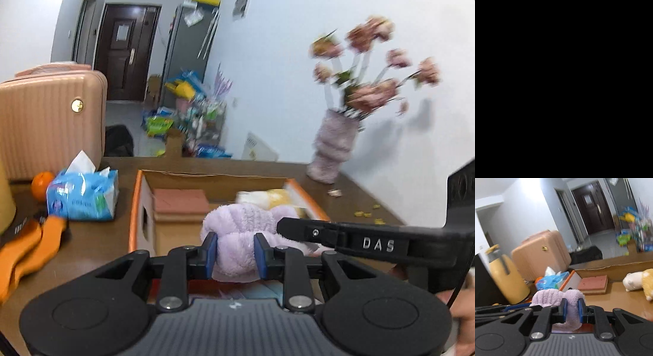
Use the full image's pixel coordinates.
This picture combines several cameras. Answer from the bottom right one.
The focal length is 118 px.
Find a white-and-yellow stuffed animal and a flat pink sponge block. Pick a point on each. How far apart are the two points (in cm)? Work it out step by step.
White-and-yellow stuffed animal: at (643, 282), depth ≈ 30.0 cm
Flat pink sponge block: at (593, 284), depth ≈ 40.7 cm
Gap in the image plane ≈ 13.4 cm
Depth gap = 40.7 − 30.0 = 10.7 cm
Straight-line distance = √(gap in the image plane² + depth gap²) = √(13.4² + 10.7²) = 17.1 cm
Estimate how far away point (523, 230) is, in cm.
297.4
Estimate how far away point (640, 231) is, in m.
1.698
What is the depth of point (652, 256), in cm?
46.4
